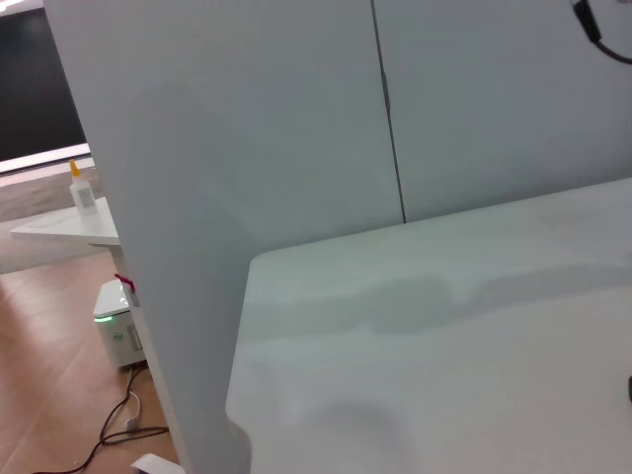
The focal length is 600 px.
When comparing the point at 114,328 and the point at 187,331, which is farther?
the point at 114,328

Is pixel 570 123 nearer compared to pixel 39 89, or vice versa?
pixel 570 123

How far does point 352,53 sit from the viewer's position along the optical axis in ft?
2.398

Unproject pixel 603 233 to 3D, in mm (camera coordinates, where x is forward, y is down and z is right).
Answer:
(670, -6, 312)

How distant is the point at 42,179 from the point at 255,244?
15.308 feet

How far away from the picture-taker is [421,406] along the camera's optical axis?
1.374 feet

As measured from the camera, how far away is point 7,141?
454.6 centimetres

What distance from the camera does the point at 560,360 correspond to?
1.467 ft

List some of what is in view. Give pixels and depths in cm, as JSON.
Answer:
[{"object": "grey wall panel", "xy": [297, 118], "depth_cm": 74.6}]

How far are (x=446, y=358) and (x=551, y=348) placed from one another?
80 millimetres

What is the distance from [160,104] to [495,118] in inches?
16.93

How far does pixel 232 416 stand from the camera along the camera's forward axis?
438mm

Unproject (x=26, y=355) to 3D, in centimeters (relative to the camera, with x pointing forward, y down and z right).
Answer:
(233.8, 45.1, -114.8)

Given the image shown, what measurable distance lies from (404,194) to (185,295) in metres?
0.326

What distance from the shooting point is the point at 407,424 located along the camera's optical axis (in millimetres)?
402

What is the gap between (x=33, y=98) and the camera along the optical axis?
445.1 cm

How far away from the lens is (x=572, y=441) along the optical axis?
364 mm

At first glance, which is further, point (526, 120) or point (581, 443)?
point (526, 120)
